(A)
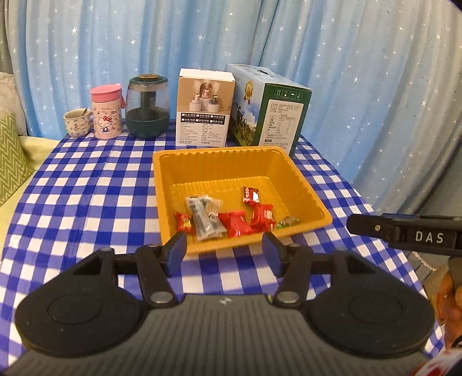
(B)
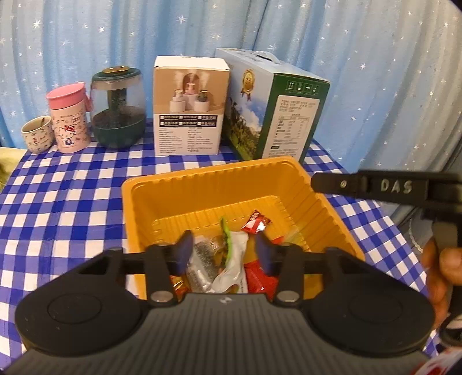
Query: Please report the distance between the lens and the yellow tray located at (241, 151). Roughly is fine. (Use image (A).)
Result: roughly 43 cm
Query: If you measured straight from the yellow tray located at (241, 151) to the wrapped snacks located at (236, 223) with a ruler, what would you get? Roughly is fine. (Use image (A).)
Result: roughly 16 cm
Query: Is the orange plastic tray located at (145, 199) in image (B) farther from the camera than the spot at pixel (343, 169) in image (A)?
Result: no
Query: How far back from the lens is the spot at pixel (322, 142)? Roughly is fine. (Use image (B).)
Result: roughly 79 cm
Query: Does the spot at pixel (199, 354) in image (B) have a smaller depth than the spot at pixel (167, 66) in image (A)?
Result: yes
